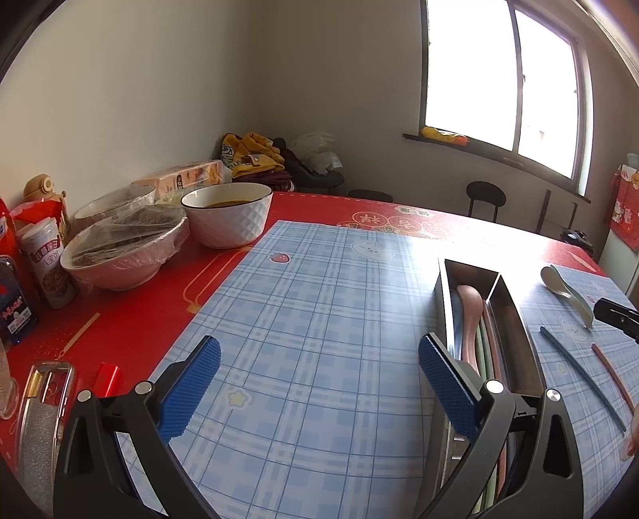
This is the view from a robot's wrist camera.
So how far away from us is the tray at (515, 319) in this picture in centimetres? Return JSON.
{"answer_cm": 18.6}
What's the camera's distance to point (324, 477) in centimetres? Return JSON.
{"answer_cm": 10.9}
Estimate the camera's range to point (198, 422). Give it in centimetres. Return JSON.
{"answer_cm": 13.3}
Which is nearest the camera out of point (435, 175) and point (397, 400)? Return JSON.
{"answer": "point (397, 400)"}
How far does point (388, 222) lie from the point of view of this shot in centimetres? Return JSON.
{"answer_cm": 47.6}
